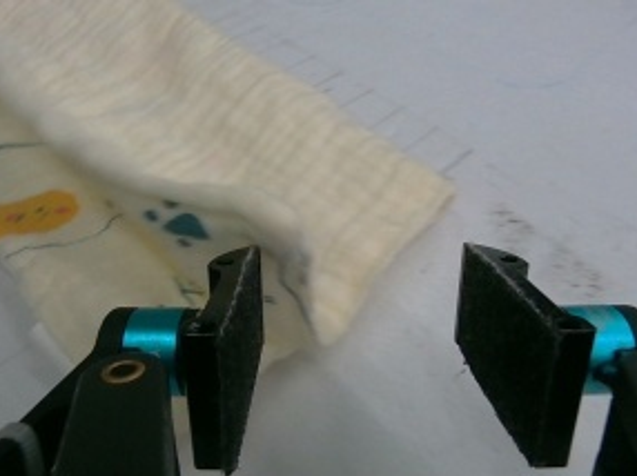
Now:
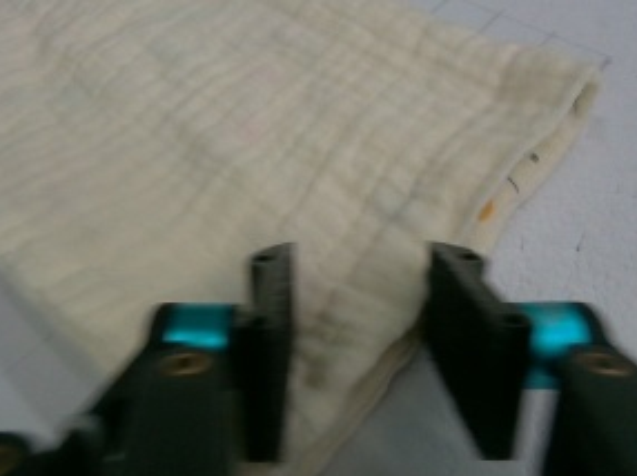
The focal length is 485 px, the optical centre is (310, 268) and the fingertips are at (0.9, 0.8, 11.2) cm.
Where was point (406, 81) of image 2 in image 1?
[319, 165]
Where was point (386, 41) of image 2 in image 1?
[306, 129]
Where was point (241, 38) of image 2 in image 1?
[197, 126]
